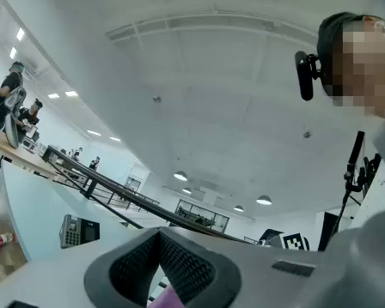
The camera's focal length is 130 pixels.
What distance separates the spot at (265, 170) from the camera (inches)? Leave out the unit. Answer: 178.1
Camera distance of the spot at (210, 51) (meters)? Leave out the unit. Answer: 2.143
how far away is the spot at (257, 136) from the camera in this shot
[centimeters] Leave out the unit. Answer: 353.9
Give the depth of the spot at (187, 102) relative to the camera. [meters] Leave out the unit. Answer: 3.244
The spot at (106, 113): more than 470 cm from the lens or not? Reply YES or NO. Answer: NO.
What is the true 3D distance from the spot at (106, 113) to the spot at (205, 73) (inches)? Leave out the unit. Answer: 95.6
